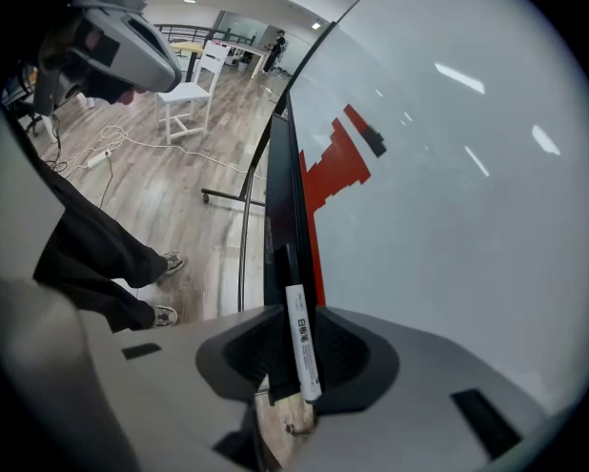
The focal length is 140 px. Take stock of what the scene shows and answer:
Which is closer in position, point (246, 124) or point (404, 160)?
point (404, 160)

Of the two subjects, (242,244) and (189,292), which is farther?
(189,292)

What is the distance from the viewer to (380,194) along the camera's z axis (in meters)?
0.089

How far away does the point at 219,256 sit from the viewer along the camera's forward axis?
906mm

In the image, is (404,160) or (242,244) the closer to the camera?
(404,160)

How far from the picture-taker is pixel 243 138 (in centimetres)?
145.0

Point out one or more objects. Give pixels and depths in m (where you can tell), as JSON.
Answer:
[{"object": "whiteboard marker", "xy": [302, 342]}, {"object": "black tray", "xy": [279, 212], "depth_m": 0.158}]

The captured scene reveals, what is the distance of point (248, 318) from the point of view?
81 millimetres

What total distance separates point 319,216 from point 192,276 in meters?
0.959

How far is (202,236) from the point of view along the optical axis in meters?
0.891

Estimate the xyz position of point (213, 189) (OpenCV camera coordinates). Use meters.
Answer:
(-0.657, -0.375, 1.043)

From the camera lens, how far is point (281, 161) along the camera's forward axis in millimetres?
204

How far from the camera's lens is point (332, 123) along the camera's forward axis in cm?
14.9

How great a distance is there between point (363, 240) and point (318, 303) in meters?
0.079

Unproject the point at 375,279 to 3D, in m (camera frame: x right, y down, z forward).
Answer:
(0.052, 0.029, 0.084)

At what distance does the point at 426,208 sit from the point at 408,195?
0.014 meters

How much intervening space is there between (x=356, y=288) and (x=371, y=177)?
0.273 ft

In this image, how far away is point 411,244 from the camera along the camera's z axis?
67mm
